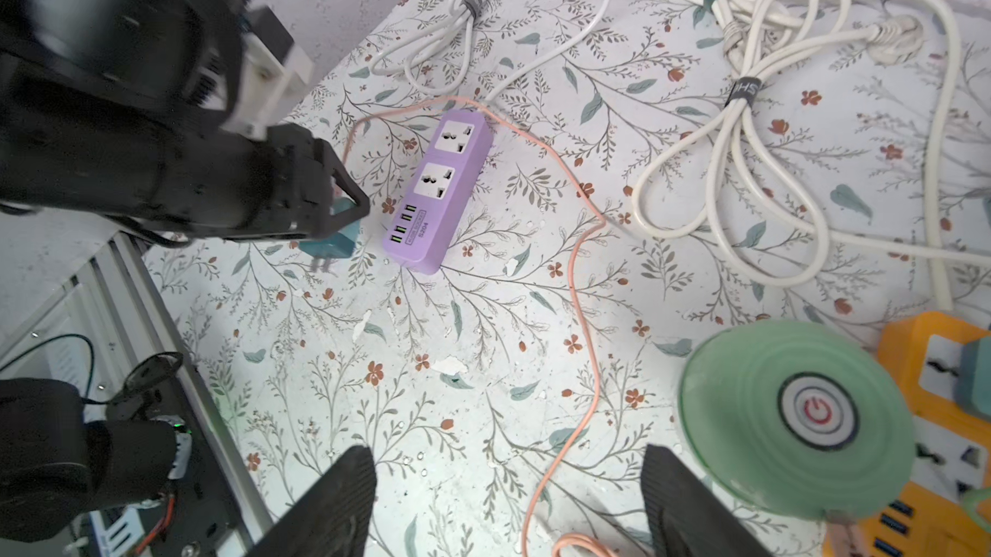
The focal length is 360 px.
On which side, left or right, of the fingers is the mint green grinder?
right
need to line the fingers up with the orange power strip, which way, left or right?
right
The mint green grinder is how far from the camera?
roughly 0.157 m
how far is the orange power strip in front of gripper along the direction its pointing
roughly 0.048 m
